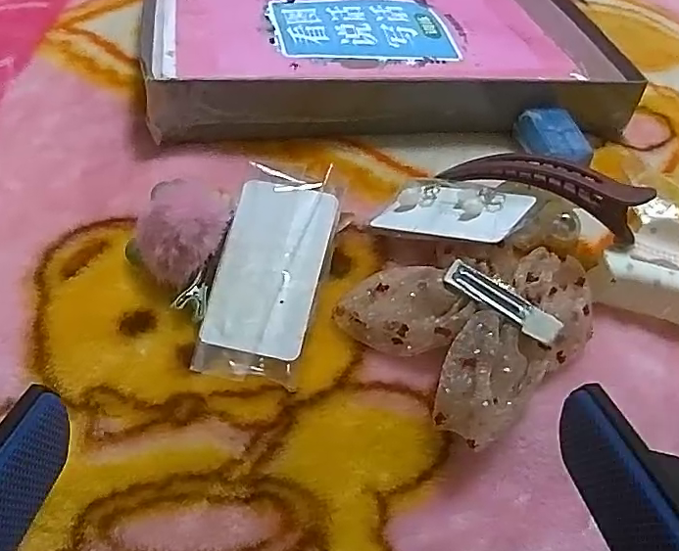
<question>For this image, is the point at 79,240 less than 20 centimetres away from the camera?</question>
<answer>no</answer>
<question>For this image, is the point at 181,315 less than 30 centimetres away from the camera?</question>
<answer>yes</answer>
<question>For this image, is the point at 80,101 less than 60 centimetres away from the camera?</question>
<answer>yes</answer>
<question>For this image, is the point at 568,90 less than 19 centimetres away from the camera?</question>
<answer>no</answer>
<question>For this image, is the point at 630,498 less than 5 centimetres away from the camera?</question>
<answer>no</answer>
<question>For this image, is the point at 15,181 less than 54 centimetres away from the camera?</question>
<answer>yes</answer>
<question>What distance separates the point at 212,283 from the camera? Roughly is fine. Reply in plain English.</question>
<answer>The depth is 23 centimetres.</answer>
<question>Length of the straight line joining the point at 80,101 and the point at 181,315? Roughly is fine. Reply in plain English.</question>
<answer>Straight line: 17 centimetres.</answer>
